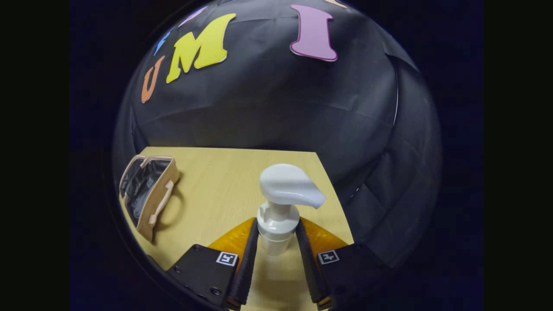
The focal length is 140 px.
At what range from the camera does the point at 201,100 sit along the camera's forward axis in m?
0.455

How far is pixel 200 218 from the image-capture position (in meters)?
0.267

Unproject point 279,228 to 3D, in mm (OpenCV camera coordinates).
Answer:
(5, 60, 116)

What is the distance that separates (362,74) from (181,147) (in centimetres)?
87.3

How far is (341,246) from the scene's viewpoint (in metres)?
0.083

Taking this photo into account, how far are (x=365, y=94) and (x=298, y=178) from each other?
24.67 inches

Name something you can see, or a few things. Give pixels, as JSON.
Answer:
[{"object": "suitcase", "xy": [149, 194]}, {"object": "pump bottle", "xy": [281, 207]}]

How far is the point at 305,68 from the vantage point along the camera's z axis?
38.7cm

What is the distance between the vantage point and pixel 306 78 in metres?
0.417

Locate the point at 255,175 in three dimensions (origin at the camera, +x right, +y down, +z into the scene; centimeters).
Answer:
(-5.6, 2.2, 41.4)

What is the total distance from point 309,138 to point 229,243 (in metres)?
0.575

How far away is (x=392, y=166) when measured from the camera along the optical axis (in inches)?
20.92

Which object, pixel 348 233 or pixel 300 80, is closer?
pixel 348 233

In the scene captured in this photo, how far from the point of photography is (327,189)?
38.4 cm

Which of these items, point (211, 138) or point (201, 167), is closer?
point (201, 167)

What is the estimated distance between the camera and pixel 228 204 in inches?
12.28

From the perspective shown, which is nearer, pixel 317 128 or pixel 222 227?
pixel 222 227

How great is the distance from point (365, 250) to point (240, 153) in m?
0.507
